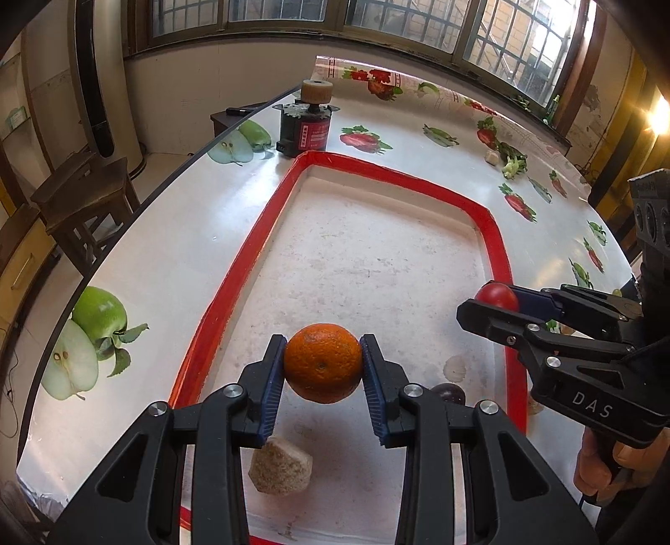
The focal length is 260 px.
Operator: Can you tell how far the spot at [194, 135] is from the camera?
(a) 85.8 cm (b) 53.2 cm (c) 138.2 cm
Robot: c
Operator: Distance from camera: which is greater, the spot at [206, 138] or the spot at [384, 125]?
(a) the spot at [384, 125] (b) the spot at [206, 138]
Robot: b
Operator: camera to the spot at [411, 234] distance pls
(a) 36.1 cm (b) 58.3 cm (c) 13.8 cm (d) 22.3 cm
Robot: d
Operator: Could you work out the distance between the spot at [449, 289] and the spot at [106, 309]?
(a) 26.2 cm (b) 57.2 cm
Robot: a
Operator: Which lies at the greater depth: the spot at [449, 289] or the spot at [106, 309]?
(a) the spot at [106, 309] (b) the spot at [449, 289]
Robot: b
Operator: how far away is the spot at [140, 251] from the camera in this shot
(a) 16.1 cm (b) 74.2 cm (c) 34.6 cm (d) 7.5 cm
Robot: a
